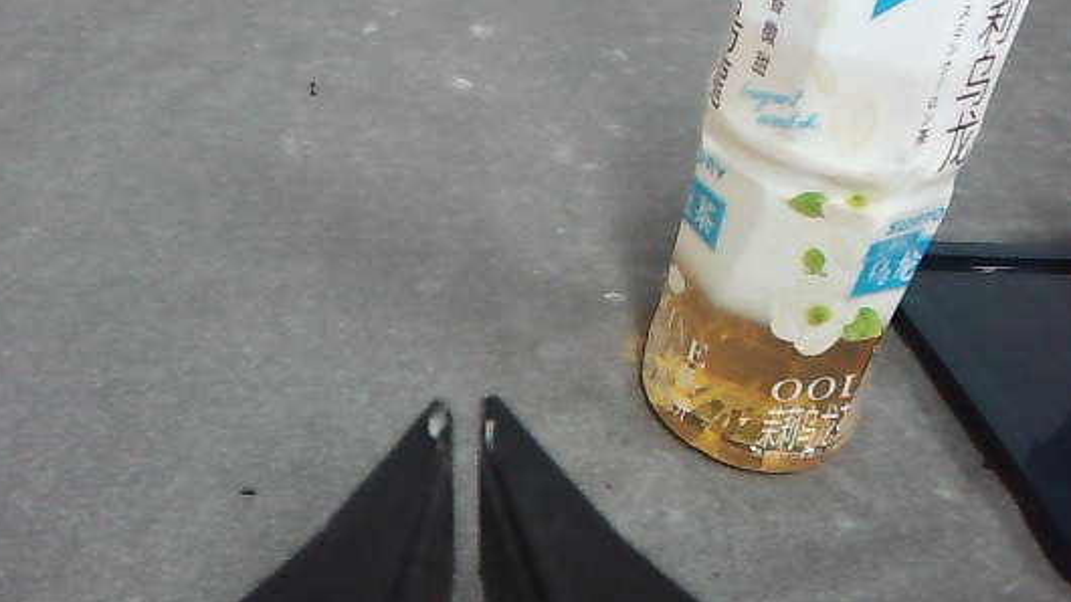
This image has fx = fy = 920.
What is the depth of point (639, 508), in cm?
25.8
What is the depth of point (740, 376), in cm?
24.2
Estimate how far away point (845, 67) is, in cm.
19.0
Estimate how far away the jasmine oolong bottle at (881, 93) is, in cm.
20.1
